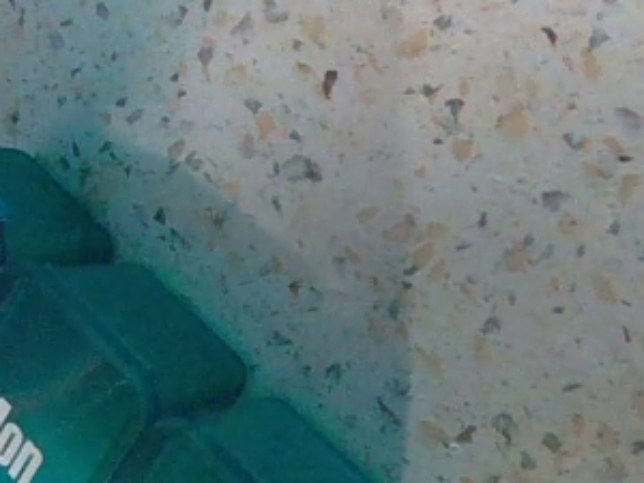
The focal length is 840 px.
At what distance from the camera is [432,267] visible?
10.3 cm

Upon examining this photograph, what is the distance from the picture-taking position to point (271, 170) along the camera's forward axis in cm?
11.4

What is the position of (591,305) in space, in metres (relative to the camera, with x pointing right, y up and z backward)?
(0.031, -0.007, -0.094)

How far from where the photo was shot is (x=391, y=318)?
10.6 centimetres

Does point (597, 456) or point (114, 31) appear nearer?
point (597, 456)

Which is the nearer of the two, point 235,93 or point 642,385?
point 642,385

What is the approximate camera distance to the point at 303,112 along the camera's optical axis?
0.112m

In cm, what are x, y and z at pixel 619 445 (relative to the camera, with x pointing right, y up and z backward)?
(3.4, -2.3, -9.3)

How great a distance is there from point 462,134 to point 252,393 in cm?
4.6

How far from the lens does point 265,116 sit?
0.114m

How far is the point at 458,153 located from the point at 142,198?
0.160 feet

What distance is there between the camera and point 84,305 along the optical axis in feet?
0.337

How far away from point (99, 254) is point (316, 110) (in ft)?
0.126

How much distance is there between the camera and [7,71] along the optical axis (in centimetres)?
13.8

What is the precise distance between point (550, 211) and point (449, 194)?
1.3 cm

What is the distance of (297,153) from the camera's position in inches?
4.42

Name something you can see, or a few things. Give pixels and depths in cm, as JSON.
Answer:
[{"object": "pill box", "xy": [134, 432], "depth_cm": 10.0}]
